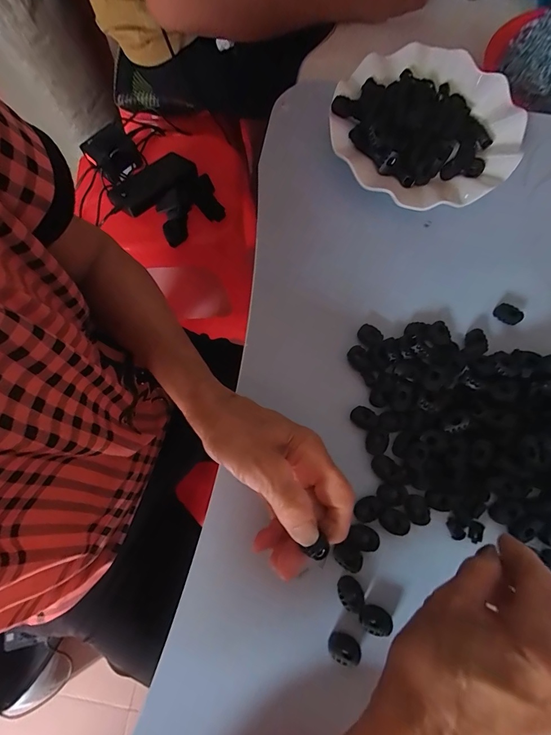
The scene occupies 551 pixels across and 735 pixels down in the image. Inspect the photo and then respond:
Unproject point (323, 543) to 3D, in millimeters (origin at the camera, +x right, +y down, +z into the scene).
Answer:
(30, 108, 209)

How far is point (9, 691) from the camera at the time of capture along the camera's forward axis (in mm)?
552

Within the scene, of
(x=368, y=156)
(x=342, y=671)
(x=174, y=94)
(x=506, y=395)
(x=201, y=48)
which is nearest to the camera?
(x=342, y=671)

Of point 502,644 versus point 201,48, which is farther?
point 201,48

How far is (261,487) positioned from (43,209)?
22.8cm

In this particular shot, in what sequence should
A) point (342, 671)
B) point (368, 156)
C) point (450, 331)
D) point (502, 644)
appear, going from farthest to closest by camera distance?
point (368, 156) > point (450, 331) > point (342, 671) > point (502, 644)

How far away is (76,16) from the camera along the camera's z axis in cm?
81.8

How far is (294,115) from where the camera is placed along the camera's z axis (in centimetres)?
35.4

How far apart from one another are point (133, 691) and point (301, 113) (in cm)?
119.3

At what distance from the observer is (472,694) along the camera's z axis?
6.07 inches

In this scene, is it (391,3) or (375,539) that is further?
(391,3)

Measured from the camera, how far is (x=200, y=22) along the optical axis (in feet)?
1.63

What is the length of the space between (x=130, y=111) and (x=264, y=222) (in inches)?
23.43

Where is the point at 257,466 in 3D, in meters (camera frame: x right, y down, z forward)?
(-0.011, 0.060, 0.204)

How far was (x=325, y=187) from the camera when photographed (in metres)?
0.35

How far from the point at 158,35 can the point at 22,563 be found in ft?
2.61

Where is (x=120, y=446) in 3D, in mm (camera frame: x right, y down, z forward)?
(-129, 65, 283)

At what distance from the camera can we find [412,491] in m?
0.26

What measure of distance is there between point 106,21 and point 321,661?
38.44 inches

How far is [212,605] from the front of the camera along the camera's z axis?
257 mm

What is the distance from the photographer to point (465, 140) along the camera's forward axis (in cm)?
32.8

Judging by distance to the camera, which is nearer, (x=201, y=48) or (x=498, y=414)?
(x=498, y=414)

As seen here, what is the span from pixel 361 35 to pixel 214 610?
0.73 meters
